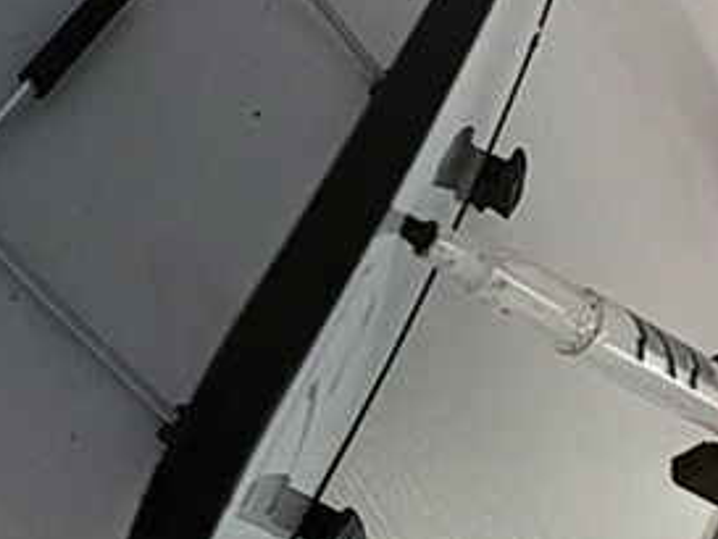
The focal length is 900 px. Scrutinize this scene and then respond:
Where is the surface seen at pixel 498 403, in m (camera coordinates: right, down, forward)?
(0.058, 0.055, 0.366)

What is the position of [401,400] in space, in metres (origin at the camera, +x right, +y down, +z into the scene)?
(0.016, 0.048, 0.329)

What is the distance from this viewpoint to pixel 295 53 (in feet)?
1.043

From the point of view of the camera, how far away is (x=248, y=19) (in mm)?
305

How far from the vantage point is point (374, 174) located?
7.2cm

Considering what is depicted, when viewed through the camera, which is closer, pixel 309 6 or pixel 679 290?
pixel 309 6

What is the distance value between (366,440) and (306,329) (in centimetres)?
25.5

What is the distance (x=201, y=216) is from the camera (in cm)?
28.1

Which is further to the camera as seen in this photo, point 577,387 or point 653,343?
point 577,387

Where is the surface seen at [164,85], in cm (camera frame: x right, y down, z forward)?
(-6.2, -5.9, 27.9)

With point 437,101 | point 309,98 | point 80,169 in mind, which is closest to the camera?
point 437,101

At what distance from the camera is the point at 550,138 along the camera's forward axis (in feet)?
1.361

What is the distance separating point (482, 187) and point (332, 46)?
81mm

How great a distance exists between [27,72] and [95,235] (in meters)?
0.053

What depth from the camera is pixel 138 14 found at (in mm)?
275

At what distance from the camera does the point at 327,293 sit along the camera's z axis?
0.068 meters

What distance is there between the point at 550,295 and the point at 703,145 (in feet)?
1.514

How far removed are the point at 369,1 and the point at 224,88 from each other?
86 mm

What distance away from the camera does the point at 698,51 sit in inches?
21.68

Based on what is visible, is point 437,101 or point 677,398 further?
point 677,398

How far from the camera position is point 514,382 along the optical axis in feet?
1.224

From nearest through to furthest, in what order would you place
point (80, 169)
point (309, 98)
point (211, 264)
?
point (80, 169)
point (211, 264)
point (309, 98)

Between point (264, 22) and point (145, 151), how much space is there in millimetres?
73
